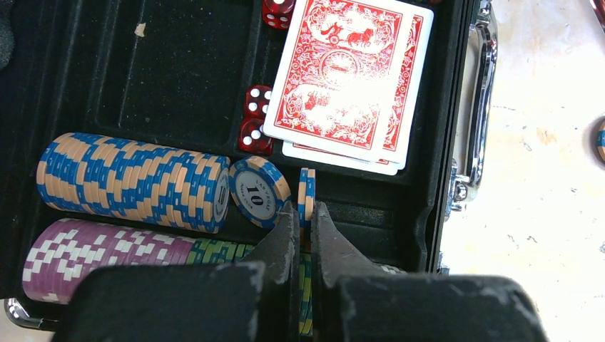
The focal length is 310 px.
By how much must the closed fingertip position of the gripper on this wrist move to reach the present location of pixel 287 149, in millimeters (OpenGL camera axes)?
(-10, 30, -13)

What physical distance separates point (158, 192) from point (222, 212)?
0.106ft

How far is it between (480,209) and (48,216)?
24.1 centimetres

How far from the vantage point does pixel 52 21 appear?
14.4cm

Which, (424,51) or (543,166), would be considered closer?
(424,51)

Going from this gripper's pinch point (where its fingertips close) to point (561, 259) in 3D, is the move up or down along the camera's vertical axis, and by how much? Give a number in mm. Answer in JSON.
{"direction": "down", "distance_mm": 39}

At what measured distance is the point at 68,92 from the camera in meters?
0.15

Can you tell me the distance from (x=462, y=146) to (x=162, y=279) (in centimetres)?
20.2

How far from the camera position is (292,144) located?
16.2cm

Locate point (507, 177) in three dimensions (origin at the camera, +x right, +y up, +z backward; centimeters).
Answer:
(13.1, -0.4, -19.9)

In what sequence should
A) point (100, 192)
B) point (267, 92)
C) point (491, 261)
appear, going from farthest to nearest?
1. point (491, 261)
2. point (267, 92)
3. point (100, 192)

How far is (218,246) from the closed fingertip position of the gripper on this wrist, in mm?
47

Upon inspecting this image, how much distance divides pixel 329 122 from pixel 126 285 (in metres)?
0.14

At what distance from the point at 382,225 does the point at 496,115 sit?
4.28 inches

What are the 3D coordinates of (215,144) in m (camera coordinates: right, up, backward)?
(-0.048, 0.014, -0.163)

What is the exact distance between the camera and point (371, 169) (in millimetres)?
164

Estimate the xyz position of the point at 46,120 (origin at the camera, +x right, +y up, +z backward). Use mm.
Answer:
(-122, 24, -143)

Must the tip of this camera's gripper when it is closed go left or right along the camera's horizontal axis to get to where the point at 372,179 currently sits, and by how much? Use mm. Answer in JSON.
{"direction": "right", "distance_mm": 35}

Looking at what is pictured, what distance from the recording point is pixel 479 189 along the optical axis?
0.20 metres

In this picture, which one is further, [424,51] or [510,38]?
[510,38]

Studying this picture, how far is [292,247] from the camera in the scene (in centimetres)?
9.8

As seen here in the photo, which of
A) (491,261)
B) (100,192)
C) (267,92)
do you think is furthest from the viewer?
(491,261)

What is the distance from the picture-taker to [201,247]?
0.487 ft

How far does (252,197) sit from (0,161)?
115 millimetres

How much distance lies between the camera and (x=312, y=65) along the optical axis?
0.16m

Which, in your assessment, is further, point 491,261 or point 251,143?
point 491,261

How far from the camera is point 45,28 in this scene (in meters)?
0.14
